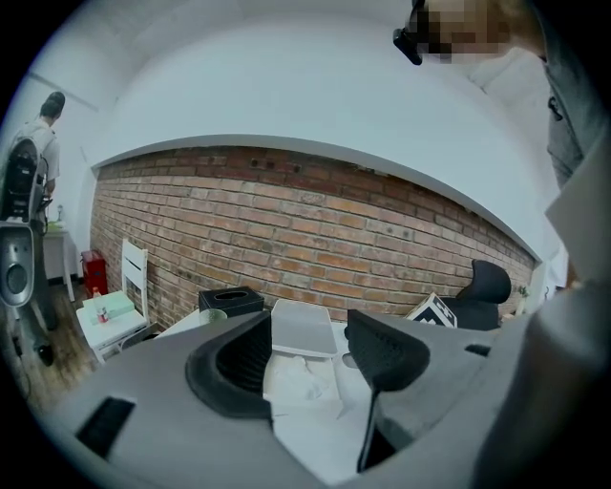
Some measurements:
Could you tell me how far apart the spot at pixel column 229, row 167 and the spot at pixel column 207, row 302 really are?
Answer: 55.9 centimetres.
Which one is deeper in the image, the spot at pixel column 229, row 167 or the spot at pixel column 207, row 302?
Answer: The spot at pixel column 229, row 167.
Of the spot at pixel column 375, row 150 and the spot at pixel column 351, row 220, which sits deeper in the scene?
Answer: The spot at pixel column 351, row 220.
The spot at pixel column 197, row 144: less than 20 centimetres from camera?
Answer: No.
